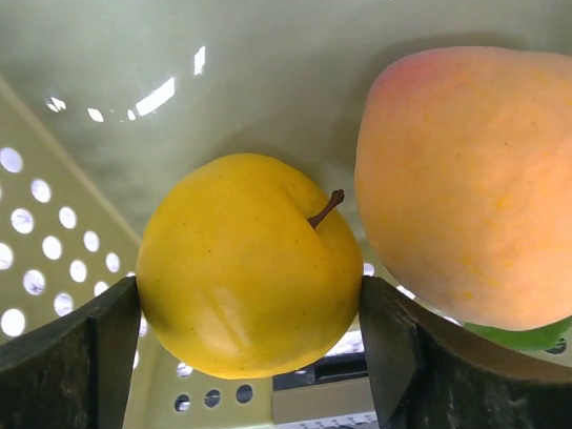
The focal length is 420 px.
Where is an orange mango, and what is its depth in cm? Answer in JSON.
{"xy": [479, 180], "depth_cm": 10.5}
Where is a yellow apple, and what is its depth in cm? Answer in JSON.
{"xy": [249, 264], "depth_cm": 11.5}
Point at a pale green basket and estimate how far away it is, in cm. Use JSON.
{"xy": [39, 243], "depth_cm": 14.4}
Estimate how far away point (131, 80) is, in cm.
14.4
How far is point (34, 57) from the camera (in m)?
0.14
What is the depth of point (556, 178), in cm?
10.0
